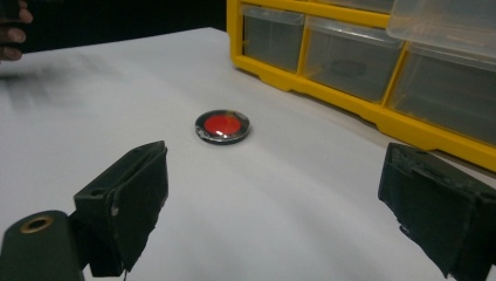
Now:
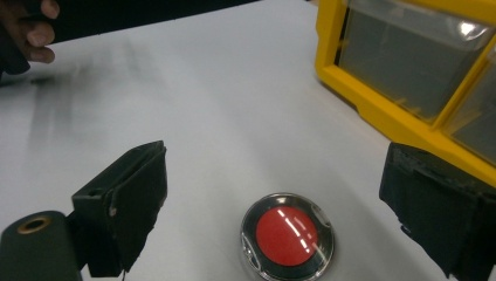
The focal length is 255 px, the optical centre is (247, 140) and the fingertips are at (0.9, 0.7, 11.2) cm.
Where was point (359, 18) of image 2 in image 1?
[251, 22]
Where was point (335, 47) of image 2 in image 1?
[240, 44]
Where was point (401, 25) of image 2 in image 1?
[280, 21]
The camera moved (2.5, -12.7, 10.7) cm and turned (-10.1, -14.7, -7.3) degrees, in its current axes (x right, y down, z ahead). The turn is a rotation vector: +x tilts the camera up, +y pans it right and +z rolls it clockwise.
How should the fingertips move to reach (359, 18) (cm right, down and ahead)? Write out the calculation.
Same point in image 1: (251, 22)
Lens distortion: small
Without the rotation = (251, 22) rotated by (10.1, 14.7, 7.3) degrees = (343, -40)
Shift in y = -40 − 18 = -58 px
Pixels from centre = -40 − 140 = -180 px
Depth = (focal length × move down − pixels from centre × move ahead) ÷ shift = (255 × (-12.7) − (-180) × 10.7) ÷ (-58) = (-3238.5 − (-1926)) ÷ (-58) = -1312.5 ÷ (-58) = 22.6 cm
Right of the camera = (x − centre x) × depth ÷ focal length = (359 − 247) × 22.6 ÷ 255 = 9.9 cm
Down from the camera = (y − centre y) × depth ÷ focal length = (18 − 140) × 22.6 ÷ 255 = -10.8 cm
From the fingertips = (right, down, depth) − fingertips = (9.9, -10.8, 22.6) − (0.9, 0.7, 11.2) = (9.0, -11.5, 11.4) cm
Is that point where the fingertips would close? no
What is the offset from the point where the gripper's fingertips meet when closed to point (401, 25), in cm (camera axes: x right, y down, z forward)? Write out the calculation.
Same point in image 1: (280, 21)
Lens distortion: small
Without the rotation = (280, 21) rotated by (10.1, 14.7, 7.3) degrees = (380, -42)
Shift in y = -42 − 25 = -67 px
Pixels from centre = -42 − 140 = -182 px
Depth = (focal length × move down − pixels from centre × move ahead) ÷ shift = (255 × (-12.7) − (-182) × 10.7) ÷ (-67) = (-3238.5 − (-1947.4)) ÷ (-67) = -1291.1 ÷ (-67) = 19.3 cm
Right of the camera ≈ 11.8 cm
Down from the camera ≈ -8.8 cm
From the fingertips = (right, down, depth) − fingertips = (11.8, -8.8, 19.3) − (0.9, 0.7, 11.2) = (10.9, -9.5, 8.1) cm
Is that point where the fingertips would close? no
